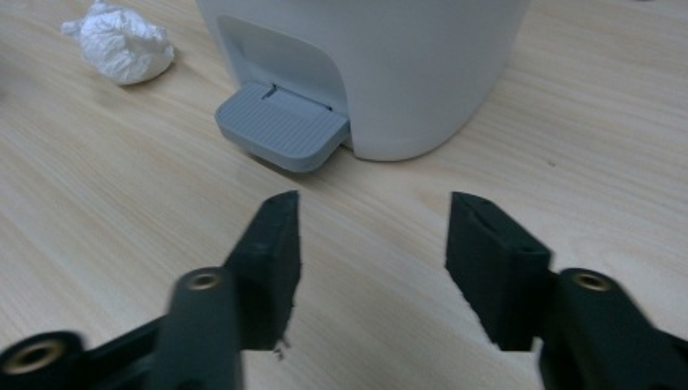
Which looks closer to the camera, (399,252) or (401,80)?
(401,80)

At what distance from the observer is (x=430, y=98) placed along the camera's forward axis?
16.1 cm

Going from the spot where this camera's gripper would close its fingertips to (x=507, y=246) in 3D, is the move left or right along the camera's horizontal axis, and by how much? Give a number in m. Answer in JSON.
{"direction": "right", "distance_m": 0.024}

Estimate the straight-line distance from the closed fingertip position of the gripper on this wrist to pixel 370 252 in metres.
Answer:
0.064

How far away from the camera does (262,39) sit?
16.0cm

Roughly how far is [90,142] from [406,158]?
20.3 cm

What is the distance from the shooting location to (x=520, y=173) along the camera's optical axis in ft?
0.632

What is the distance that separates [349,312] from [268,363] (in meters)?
0.040

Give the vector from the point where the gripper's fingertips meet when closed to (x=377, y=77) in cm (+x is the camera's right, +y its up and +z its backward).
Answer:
(0.5, 5.5, -3.4)

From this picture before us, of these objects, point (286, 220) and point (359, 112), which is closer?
point (286, 220)

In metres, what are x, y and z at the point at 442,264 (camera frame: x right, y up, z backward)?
(0.047, -0.033, -0.167)

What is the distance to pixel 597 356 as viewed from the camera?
0.051 m

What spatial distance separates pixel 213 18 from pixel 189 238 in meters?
0.110

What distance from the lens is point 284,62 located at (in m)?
0.166

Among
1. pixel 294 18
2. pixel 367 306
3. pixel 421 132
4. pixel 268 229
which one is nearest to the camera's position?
pixel 268 229

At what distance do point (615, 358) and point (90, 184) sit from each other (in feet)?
0.819

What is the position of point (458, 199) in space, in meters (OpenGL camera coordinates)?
(0.031, -0.001, -0.094)

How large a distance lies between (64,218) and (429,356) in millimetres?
206

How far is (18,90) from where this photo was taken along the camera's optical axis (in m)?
0.265

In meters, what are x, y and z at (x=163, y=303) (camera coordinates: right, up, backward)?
(-0.085, -0.051, -0.166)

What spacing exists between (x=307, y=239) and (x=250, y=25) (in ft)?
0.335

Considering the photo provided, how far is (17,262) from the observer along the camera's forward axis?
0.183 m

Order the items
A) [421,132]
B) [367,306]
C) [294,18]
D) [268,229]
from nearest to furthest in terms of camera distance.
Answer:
1. [268,229]
2. [294,18]
3. [367,306]
4. [421,132]

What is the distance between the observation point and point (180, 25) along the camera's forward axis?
0.299 metres

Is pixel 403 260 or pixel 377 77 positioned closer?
pixel 377 77

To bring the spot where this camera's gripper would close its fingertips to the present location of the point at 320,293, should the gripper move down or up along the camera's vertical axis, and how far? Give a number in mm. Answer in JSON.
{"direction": "down", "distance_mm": 39}

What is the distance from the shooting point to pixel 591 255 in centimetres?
16.4
